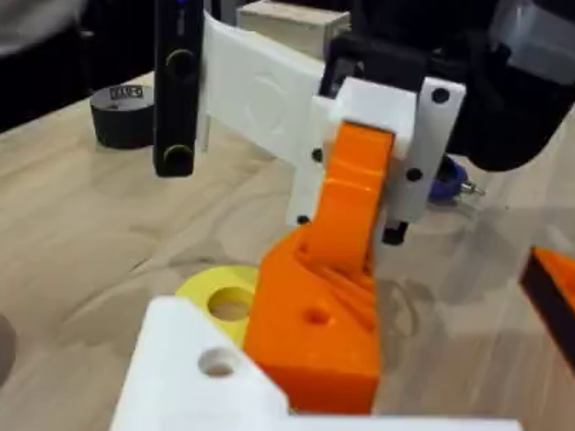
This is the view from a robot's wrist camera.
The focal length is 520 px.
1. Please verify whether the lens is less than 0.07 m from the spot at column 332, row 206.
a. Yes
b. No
b. No
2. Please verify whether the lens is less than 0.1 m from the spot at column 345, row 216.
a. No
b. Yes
a. No
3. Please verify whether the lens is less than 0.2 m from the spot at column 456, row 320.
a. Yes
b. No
b. No
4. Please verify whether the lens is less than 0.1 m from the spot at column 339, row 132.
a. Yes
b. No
b. No
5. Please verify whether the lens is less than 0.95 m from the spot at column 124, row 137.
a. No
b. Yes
b. Yes
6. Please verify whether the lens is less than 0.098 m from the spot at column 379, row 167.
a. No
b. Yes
a. No
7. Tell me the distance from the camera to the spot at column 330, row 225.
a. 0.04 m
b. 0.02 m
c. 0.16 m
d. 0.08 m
c. 0.16 m
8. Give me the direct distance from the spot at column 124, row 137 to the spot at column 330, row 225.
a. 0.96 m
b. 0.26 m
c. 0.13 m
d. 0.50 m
d. 0.50 m
